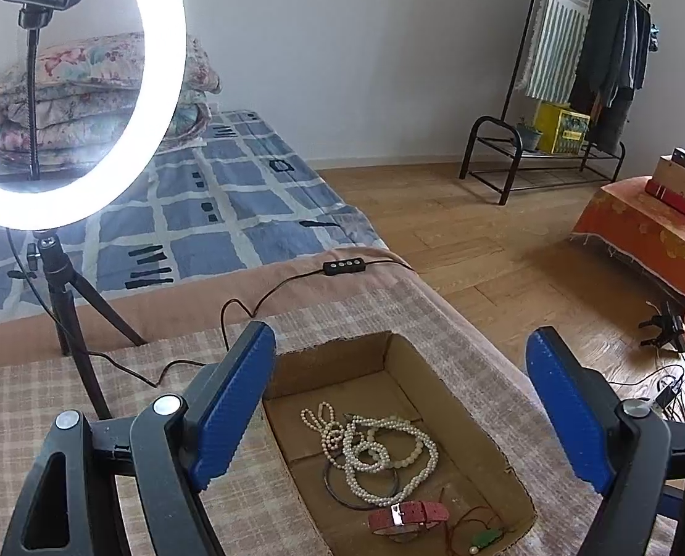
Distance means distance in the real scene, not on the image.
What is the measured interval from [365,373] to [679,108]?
3255 mm

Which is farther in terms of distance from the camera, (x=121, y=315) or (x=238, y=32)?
(x=238, y=32)

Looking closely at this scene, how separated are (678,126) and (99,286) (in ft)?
11.488

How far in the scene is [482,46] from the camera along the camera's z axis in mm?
1723

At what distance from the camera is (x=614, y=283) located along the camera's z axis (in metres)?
1.251

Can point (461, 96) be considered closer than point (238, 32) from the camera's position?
No

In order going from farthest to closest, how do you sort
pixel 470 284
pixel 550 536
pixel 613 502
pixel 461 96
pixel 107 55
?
1. pixel 461 96
2. pixel 470 284
3. pixel 107 55
4. pixel 550 536
5. pixel 613 502

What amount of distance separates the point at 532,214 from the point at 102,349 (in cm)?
181.7

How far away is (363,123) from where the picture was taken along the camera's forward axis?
1.742m

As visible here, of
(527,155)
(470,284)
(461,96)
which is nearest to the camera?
(470,284)

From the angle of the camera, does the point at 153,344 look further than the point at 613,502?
Yes

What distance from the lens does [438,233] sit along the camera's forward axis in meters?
1.428

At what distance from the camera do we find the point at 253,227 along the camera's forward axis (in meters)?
0.714

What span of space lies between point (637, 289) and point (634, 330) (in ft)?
1.045

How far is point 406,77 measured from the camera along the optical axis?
168.1 centimetres

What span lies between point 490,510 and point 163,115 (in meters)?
0.442

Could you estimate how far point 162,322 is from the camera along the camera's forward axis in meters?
0.468

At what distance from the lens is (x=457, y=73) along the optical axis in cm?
177.9

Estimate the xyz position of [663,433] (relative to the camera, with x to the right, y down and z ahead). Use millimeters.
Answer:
(68, 38, 57)

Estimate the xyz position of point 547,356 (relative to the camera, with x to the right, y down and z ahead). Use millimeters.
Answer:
(56, 24, 95)

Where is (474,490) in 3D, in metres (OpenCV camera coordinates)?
(0.121, 0.217, 0.321)

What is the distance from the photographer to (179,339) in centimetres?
45.0

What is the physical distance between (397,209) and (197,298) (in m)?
1.175
